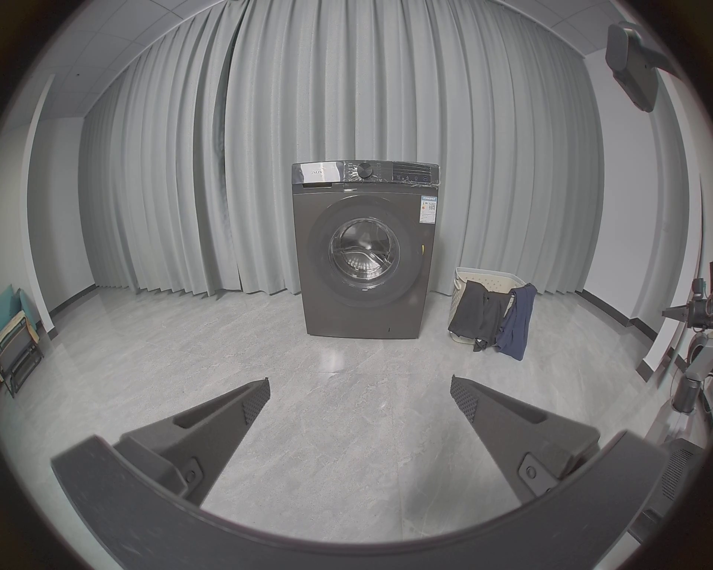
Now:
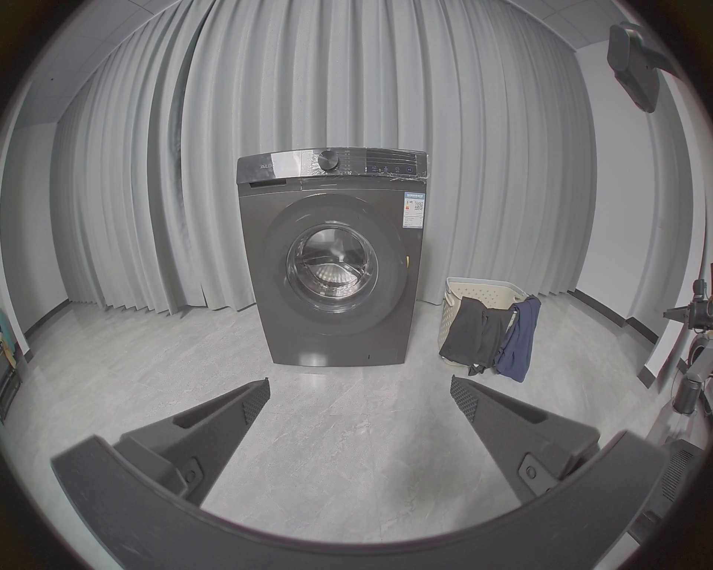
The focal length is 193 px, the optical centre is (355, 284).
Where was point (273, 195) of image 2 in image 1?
[321, 194]
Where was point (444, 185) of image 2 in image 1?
[456, 188]
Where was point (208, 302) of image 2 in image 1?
[244, 286]
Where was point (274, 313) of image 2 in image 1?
[314, 289]
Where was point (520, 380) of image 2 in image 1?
[519, 358]
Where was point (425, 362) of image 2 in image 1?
[436, 338]
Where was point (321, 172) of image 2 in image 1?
[359, 178]
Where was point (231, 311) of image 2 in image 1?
[264, 295]
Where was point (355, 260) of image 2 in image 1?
[379, 249]
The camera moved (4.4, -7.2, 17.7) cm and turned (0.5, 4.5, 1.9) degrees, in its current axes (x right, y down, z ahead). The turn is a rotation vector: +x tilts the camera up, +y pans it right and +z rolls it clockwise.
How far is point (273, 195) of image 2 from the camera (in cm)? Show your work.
Same point in image 1: (321, 194)
Lens distortion: too large to triangulate
Depth ~ 52.0 cm
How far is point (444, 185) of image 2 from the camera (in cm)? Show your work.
Same point in image 1: (456, 188)
Lens distortion: too large to triangulate
Depth ~ 100.9 cm
